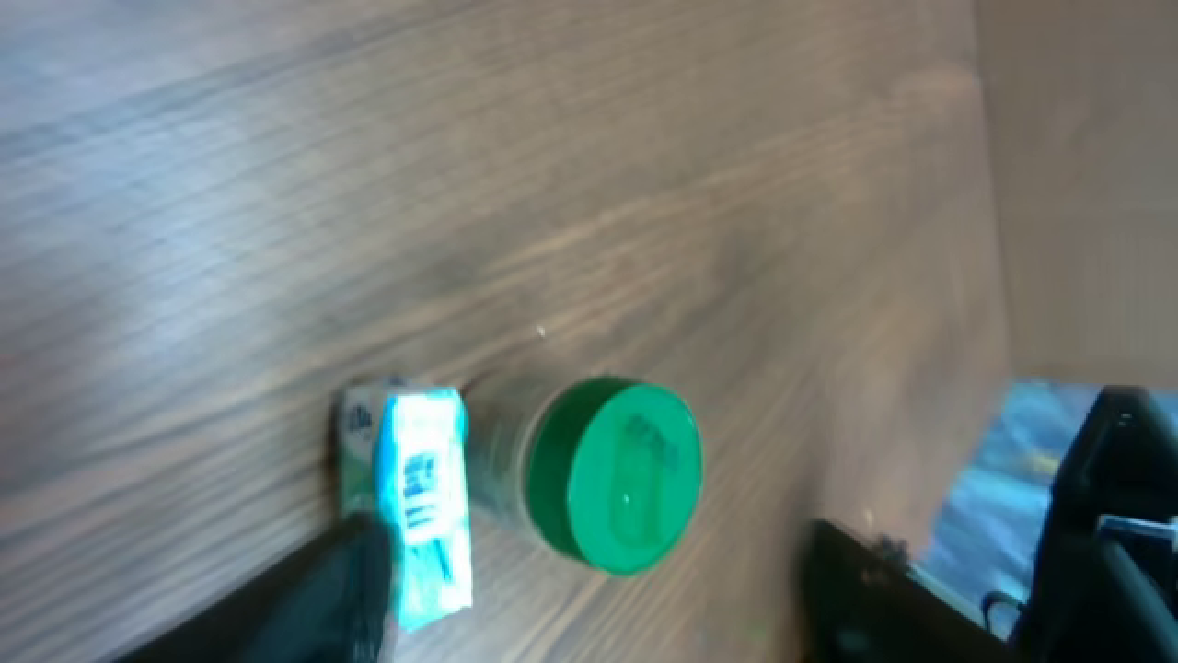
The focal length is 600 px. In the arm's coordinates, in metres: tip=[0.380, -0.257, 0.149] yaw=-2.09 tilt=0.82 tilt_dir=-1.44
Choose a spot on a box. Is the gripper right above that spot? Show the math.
Box: pixel (422, 492)
Going straight down, the gripper lands at: (309, 425)
Gap right in the image: about 0.020 m
Gap up in the image: about -0.016 m
Image right, in the arm's axes = (cos(yaw), sin(yaw)) = (cos(-2.09), sin(-2.09)) = (-0.496, -0.868)
Image up, in the arm's axes = (-sin(yaw), cos(yaw)) = (0.868, -0.496)
Move = gap right * image right + gap up * image up = 0.020 * (-0.496, -0.868) + (-0.016) * (0.868, -0.496) = (-0.024, -0.009) m
Target = tip + move = (0.380, -0.257) + (-0.024, -0.009) = (0.356, -0.266) m
Length of the move = sqrt((-0.024)^2 + (-0.009)^2) = 0.026 m
Lined up (within 0.02 m)? 0.026 >= 0.02, so no
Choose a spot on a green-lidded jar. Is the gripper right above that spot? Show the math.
Green-lidded jar: pixel (613, 474)
Going straight down, the gripper lands at: (309, 425)
Gap right in the image: about 0.071 m
Gap up in the image: about -0.012 m
Image right, in the arm's axes = (cos(yaw), sin(yaw)) = (cos(-2.09), sin(-2.09)) = (-0.496, -0.868)
Image up, in the arm's axes = (-sin(yaw), cos(yaw)) = (0.868, -0.496)
Move = gap right * image right + gap up * image up = 0.071 * (-0.496, -0.868) + (-0.012) * (0.868, -0.496) = (-0.046, -0.056) m
Target = tip + move = (0.380, -0.257) + (-0.046, -0.056) = (0.334, -0.313) m
Length of the move = sqrt((-0.046)^2 + (-0.056)^2) = 0.072 m
Lined up (within 0.02 m)? 0.072 >= 0.02, so no
